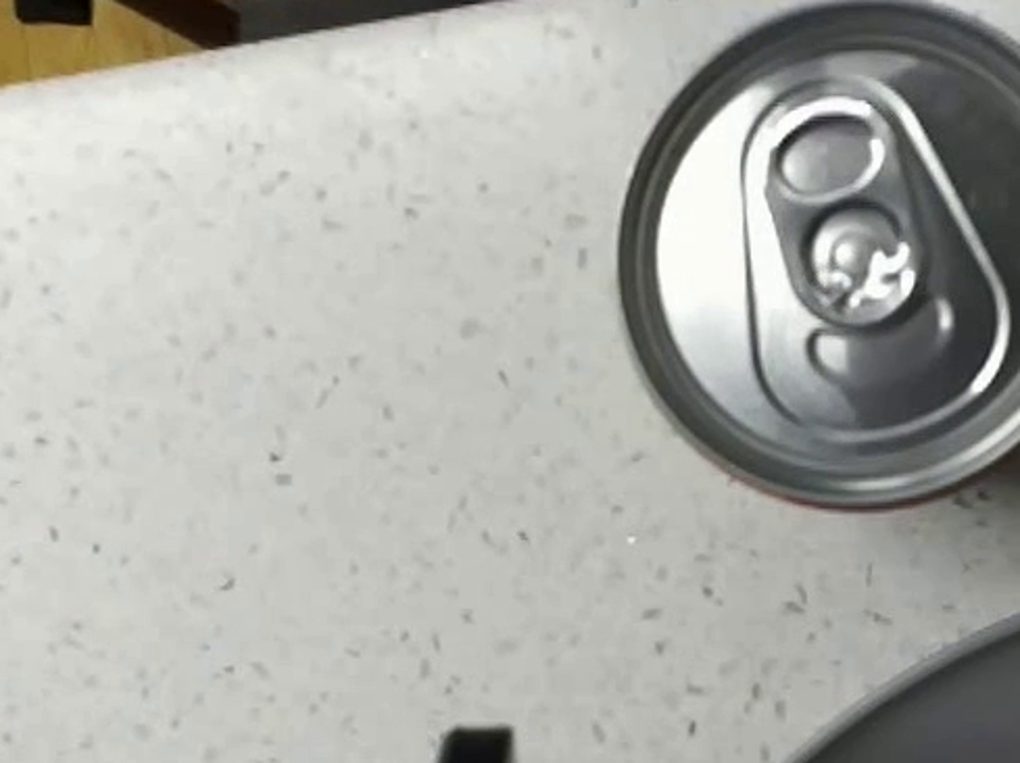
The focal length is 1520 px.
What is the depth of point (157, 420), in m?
0.290
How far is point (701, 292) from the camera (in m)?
0.169
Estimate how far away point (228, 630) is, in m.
0.295
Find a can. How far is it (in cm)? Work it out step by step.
Location: (864, 222)
Endpoints: (866, 1), (866, 507)
Apparent size = 507 − 1 = 506 px
Actual size ≈ 5.5 cm
Distance from the camera = focal length × actual size ÷ apparent size = 1520 × 5.5 ÷ 506 = 16.5 cm
